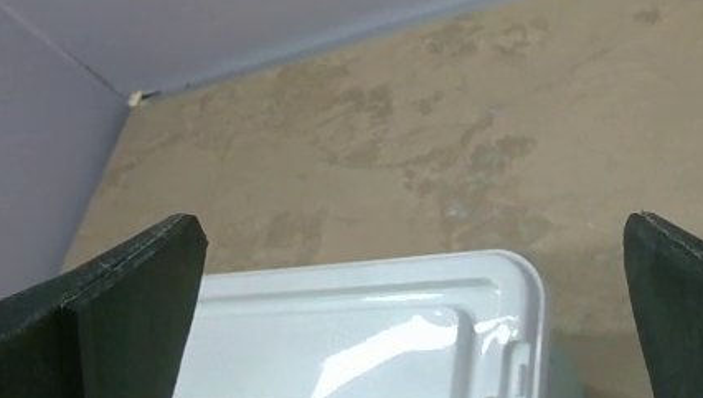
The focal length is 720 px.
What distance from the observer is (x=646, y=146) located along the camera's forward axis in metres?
0.531

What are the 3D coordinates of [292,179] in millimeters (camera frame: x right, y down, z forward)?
(-58, -21, 744)

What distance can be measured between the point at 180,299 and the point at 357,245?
0.510 metres

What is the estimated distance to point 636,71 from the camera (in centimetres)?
56.9

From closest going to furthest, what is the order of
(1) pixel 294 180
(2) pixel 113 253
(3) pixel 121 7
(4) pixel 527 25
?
1. (2) pixel 113 253
2. (4) pixel 527 25
3. (1) pixel 294 180
4. (3) pixel 121 7

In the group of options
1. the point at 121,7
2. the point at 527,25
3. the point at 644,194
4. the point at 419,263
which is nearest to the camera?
the point at 419,263

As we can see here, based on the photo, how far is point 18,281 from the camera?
895mm

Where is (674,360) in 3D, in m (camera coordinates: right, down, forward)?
(0.055, 0.027, 0.118)

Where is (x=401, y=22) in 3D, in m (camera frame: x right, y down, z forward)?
(0.057, -0.196, 0.783)

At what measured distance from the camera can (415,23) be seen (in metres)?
0.766

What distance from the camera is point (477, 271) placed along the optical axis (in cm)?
37.3

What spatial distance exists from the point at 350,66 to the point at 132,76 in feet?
1.217

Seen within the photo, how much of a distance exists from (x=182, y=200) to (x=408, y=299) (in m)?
0.498

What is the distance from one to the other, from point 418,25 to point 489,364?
49.5cm

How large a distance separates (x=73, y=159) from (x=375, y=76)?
0.450m

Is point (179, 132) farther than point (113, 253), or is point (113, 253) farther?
point (179, 132)

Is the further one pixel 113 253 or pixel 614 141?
pixel 614 141

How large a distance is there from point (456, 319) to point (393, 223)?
27.4 centimetres

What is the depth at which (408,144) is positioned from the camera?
0.676 m

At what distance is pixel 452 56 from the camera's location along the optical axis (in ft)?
2.312

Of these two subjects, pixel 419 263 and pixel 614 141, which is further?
pixel 614 141

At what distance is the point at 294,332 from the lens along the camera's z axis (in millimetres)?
424

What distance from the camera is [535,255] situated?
1.771 feet
